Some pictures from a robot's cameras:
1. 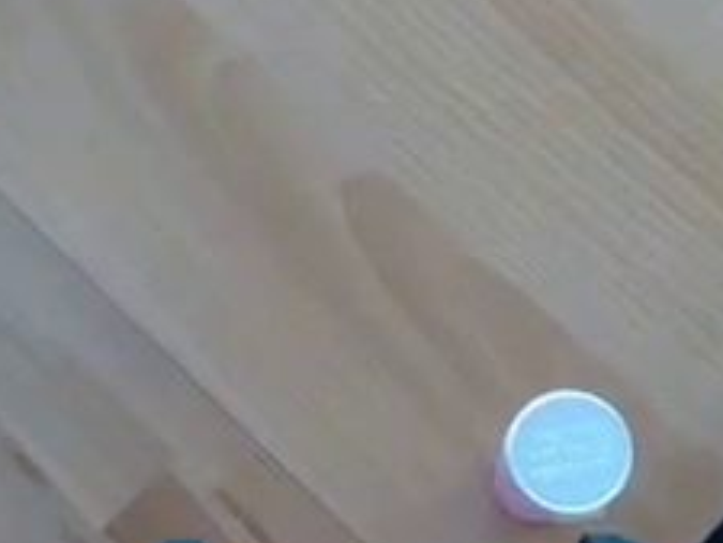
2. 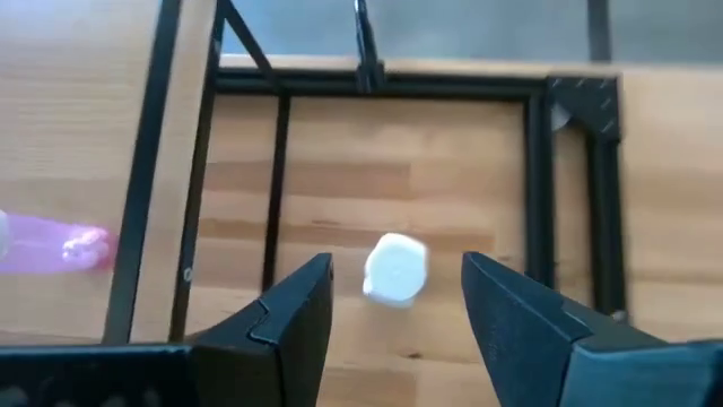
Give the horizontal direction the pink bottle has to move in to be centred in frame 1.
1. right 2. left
2.
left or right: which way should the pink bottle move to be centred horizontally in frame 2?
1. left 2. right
2.
